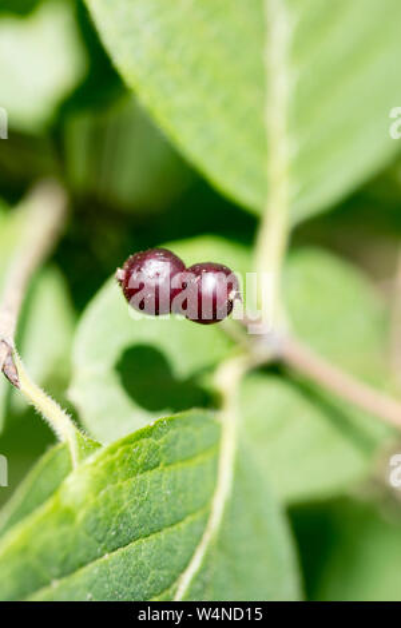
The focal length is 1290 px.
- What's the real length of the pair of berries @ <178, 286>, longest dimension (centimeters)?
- 1.5 centimeters
